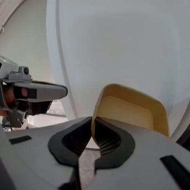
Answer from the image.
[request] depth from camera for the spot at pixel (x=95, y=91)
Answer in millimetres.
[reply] That's 478 millimetres.
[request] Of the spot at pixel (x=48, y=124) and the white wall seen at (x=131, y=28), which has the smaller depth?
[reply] That's the white wall seen at (x=131, y=28).
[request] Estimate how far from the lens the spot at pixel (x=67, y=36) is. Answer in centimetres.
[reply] 34.3 centimetres from the camera.
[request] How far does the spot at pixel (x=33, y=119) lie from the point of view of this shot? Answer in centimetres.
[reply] The camera is 109.6 centimetres from the spot at pixel (x=33, y=119).
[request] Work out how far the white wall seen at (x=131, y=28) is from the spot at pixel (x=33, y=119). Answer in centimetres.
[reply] Best guess: 188.0 centimetres.
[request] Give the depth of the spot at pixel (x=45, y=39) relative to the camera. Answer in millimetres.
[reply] 523 millimetres.
